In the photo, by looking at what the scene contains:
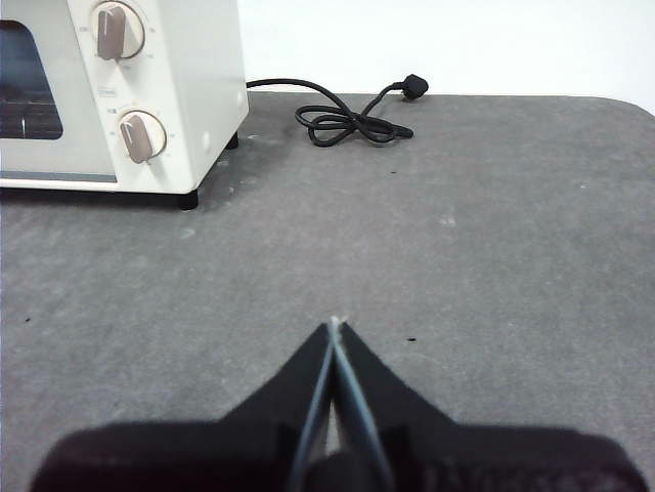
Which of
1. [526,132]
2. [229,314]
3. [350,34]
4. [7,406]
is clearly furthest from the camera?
[350,34]

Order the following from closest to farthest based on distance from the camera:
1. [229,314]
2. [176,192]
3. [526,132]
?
[229,314]
[176,192]
[526,132]

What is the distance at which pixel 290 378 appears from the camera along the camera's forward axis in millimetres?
93

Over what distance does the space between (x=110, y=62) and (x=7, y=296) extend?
6.96 inches

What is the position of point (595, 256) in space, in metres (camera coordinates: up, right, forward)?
(-0.010, 0.202, 0.362)

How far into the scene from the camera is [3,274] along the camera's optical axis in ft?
1.107

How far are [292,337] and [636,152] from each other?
0.479m

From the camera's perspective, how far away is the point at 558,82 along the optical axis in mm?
697

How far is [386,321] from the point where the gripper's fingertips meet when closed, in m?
0.173

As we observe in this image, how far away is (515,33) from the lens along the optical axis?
661mm

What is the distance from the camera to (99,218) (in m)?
0.402

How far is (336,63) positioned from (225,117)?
0.305 metres

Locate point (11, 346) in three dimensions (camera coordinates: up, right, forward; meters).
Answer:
(-0.062, -0.196, 0.279)

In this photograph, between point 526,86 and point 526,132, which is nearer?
point 526,132

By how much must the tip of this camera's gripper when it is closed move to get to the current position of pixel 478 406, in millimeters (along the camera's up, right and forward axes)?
(-61, 77, 115)

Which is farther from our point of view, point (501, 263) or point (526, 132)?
point (526, 132)

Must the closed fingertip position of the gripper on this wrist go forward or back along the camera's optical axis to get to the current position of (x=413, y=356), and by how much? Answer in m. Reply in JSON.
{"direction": "forward", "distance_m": 0.143}

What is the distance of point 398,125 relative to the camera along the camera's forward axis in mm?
574

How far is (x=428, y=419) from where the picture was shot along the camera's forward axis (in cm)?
8.0

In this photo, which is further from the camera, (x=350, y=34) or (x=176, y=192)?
(x=350, y=34)

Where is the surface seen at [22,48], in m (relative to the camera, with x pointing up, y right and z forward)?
(0.140, -0.224, 0.329)

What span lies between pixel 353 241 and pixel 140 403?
0.197 m

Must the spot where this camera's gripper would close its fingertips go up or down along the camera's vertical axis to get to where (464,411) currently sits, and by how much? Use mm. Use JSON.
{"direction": "down", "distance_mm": 62}

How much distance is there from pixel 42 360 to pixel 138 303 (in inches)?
2.49

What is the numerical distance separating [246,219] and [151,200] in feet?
0.319

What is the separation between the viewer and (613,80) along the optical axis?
2.265ft

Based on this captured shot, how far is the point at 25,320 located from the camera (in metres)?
0.298
